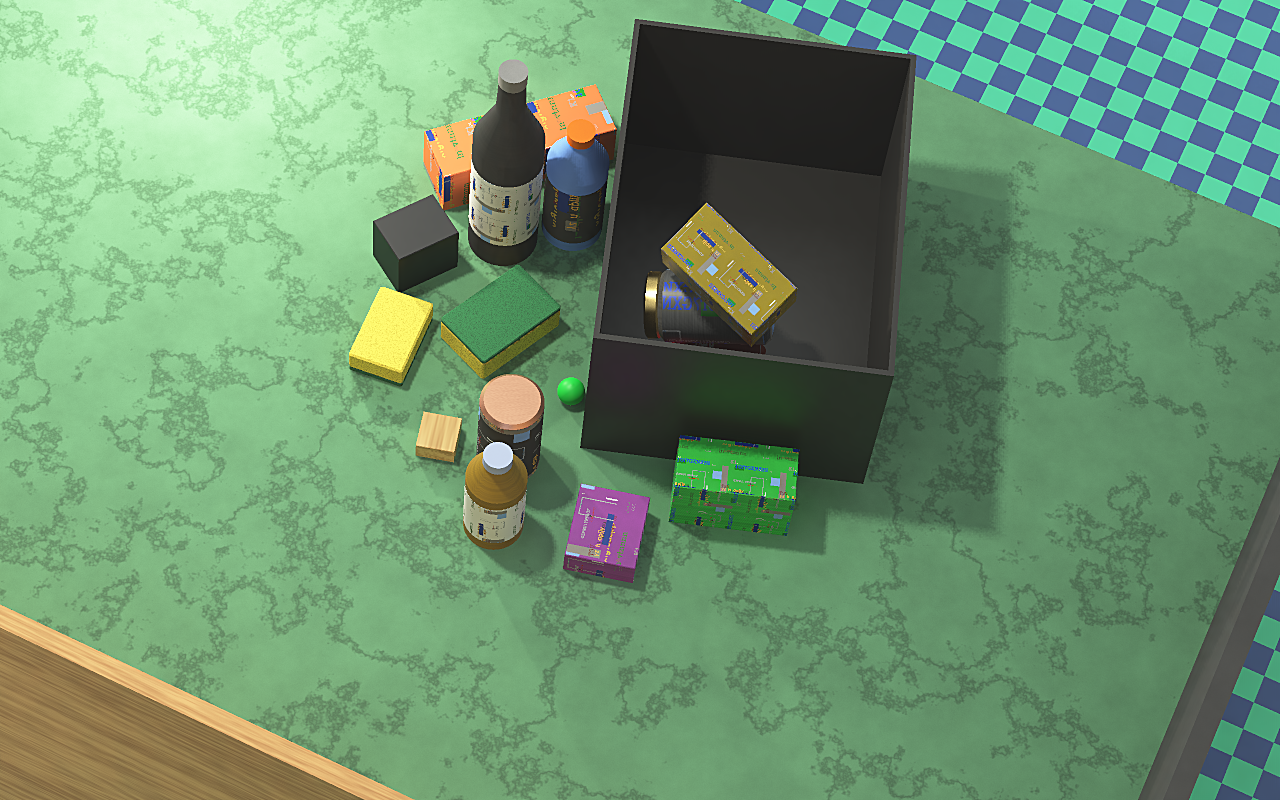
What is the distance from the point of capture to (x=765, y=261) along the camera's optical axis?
10.005ft

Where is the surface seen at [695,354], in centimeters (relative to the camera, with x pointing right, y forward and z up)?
(5.5, 300.3, 4.5)

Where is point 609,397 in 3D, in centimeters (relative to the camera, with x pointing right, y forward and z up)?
(-3.1, 309.1, 0.3)

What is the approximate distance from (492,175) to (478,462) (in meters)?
0.319

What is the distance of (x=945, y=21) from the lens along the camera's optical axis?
4273mm

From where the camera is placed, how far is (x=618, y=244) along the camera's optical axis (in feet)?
10.876

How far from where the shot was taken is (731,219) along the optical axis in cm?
334.3

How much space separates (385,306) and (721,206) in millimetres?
400

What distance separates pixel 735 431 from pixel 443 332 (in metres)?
0.340

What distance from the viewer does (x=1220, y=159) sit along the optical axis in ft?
13.734

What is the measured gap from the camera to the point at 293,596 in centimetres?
307.1

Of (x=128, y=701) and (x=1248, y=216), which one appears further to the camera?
(x=1248, y=216)

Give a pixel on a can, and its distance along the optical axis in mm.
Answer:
(512,417), 3056 mm

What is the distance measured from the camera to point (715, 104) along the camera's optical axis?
3306 mm

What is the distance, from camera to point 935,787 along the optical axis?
9.900 ft

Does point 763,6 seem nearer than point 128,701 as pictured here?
No

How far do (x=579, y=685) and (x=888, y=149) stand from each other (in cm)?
71.6

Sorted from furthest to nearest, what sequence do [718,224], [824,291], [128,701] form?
[824,291] > [718,224] > [128,701]

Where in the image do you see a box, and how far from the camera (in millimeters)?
(729, 274), 3049 millimeters
